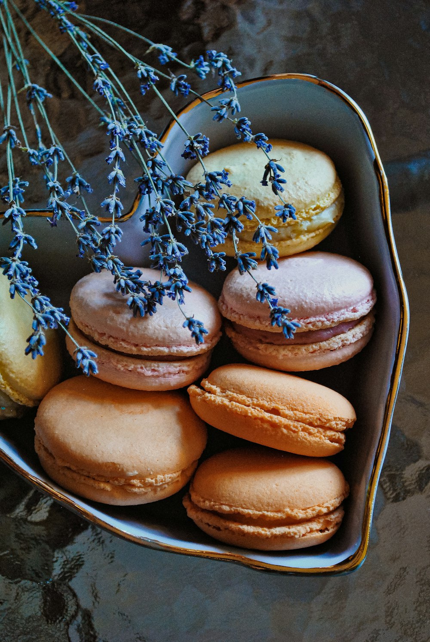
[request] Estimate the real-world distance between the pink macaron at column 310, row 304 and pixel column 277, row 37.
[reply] 3.9 inches.
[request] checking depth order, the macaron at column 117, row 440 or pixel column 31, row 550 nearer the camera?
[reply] The macaron at column 117, row 440.
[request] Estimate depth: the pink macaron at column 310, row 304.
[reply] 8.0 inches.
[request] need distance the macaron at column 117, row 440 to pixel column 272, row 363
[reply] 1.9 inches.
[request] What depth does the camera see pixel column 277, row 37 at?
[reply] 9.7 inches.
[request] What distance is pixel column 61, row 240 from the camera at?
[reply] 8.8 inches.
